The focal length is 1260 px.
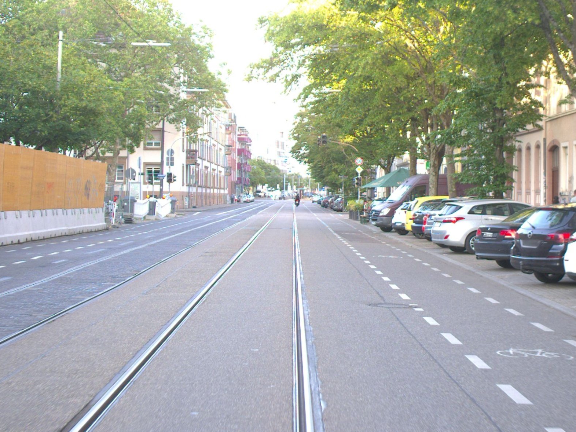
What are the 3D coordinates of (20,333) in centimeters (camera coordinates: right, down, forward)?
(-300, 131, 1417)

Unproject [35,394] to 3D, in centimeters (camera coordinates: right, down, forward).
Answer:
(-195, 137, 975)

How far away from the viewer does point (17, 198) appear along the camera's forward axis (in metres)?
38.2

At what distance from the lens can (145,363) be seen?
1156 centimetres

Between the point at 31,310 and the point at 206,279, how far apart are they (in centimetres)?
618

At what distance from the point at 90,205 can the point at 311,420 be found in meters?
43.2

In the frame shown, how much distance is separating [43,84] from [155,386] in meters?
52.5

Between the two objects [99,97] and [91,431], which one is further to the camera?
[99,97]

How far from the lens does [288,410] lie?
900 cm

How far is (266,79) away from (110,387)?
38.3 metres

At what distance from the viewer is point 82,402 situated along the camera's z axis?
9.38 metres

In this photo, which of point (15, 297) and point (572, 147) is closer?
point (15, 297)

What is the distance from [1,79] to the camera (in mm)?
61714

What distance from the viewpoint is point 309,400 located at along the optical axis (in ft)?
31.7

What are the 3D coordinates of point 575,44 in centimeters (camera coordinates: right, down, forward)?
(671, -396, 2915)

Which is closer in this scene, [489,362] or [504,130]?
[489,362]

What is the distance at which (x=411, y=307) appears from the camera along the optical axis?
60.6 feet

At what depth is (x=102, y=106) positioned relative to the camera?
205 feet

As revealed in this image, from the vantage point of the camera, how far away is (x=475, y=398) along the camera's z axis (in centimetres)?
991

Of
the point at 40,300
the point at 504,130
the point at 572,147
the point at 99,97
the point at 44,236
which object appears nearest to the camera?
the point at 40,300

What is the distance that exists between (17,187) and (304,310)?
2279 centimetres

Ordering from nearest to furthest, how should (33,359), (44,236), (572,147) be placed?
(33,359) → (44,236) → (572,147)

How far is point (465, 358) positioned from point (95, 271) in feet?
46.3
